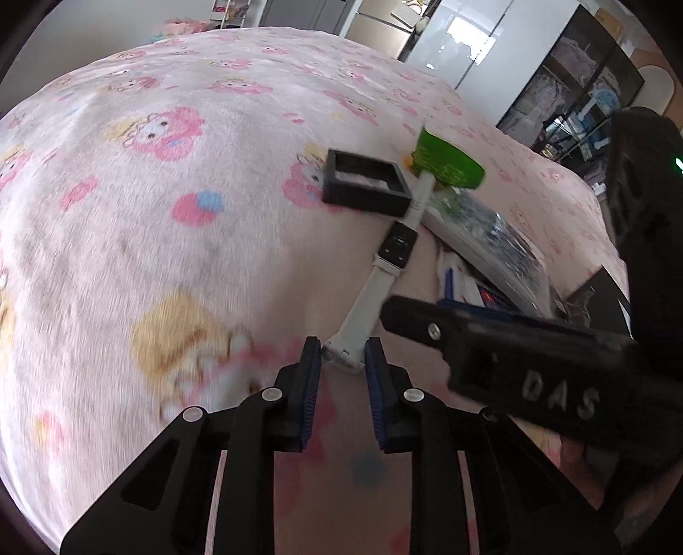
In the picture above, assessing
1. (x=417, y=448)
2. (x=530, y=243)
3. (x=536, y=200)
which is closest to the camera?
(x=417, y=448)

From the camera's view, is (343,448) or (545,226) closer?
(343,448)

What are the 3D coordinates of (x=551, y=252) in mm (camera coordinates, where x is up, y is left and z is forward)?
(51, -429, 401)

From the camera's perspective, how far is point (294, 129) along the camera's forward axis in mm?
226

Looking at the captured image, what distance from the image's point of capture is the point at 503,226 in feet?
0.902

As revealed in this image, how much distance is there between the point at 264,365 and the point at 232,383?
16 millimetres

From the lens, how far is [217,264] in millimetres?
119

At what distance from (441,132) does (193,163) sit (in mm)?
516

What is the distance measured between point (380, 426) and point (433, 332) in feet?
0.142

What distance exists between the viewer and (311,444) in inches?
3.59

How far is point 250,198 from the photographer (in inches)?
5.99

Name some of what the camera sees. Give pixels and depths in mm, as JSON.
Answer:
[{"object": "watch", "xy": [398, 248], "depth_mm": 180}]

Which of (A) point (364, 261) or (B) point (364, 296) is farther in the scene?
(A) point (364, 261)

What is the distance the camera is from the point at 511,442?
48 mm

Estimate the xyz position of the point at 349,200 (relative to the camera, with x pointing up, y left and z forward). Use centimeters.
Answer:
(5.7, -0.7, 18.8)

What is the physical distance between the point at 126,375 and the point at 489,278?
10.13 inches

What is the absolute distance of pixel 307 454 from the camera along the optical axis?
88 millimetres

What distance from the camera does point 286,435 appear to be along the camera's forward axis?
61 mm
